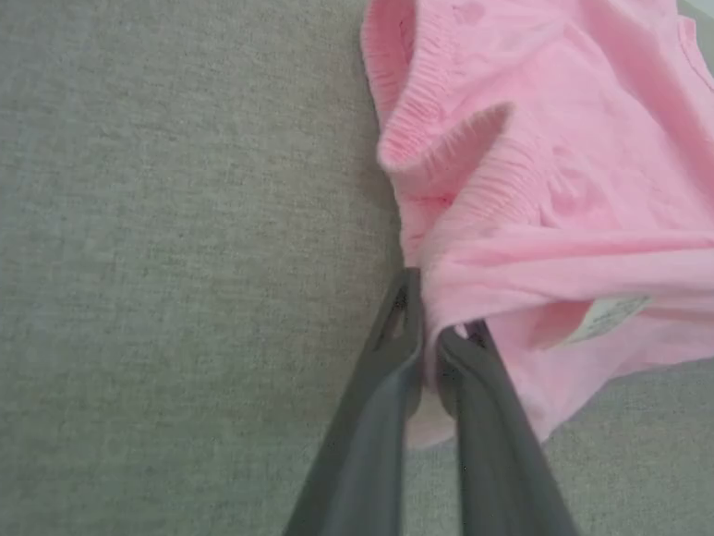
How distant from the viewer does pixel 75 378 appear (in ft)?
0.413

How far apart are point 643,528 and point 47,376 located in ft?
0.737

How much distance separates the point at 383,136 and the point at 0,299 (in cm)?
11.9

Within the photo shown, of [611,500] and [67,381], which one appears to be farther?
[611,500]

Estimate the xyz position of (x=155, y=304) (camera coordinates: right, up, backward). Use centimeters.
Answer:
(-5.7, -1.0, -13.5)

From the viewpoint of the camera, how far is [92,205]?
135mm

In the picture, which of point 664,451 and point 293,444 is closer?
point 293,444

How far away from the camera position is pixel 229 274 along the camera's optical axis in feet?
0.470

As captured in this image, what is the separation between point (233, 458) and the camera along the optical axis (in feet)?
0.442

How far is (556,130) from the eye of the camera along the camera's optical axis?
196 mm

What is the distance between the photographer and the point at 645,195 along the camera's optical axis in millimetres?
212

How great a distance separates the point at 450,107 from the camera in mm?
172

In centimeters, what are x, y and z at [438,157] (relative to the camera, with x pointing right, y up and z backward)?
(2.7, 3.8, -15.1)

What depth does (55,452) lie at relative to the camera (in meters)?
0.122

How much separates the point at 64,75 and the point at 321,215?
8.7cm

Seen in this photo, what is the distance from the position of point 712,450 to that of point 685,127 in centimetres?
17.9

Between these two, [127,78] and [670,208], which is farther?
[670,208]

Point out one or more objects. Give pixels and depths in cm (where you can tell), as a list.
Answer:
- pink garment [591,119]: 21.3 cm
- white label [605,317]
